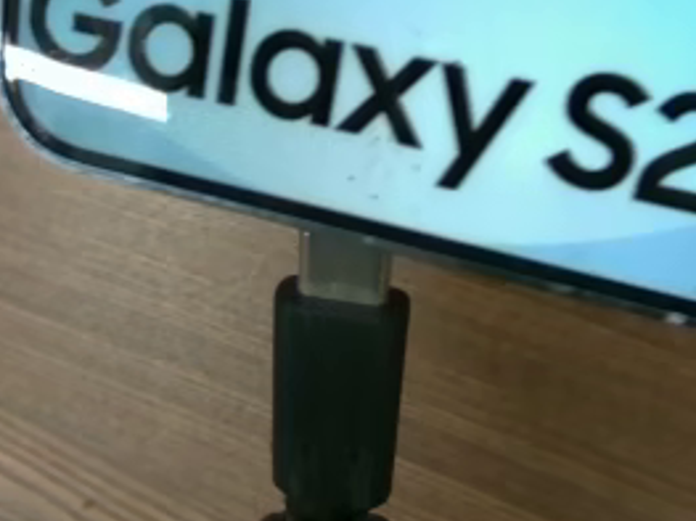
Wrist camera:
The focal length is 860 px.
Camera-wise, pixel (527,212) or pixel (432,363), which is closer?
Answer: pixel (527,212)
Say the depth of the phone at (551,165).
Answer: 67 millimeters
What's the range from the camera to the charger?
Answer: 88 millimeters
